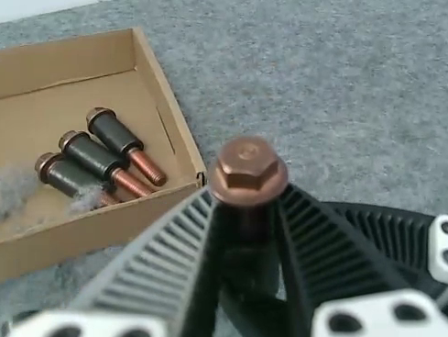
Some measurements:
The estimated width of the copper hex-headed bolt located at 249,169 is 2.0cm.
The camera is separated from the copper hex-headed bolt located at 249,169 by 11.2cm.
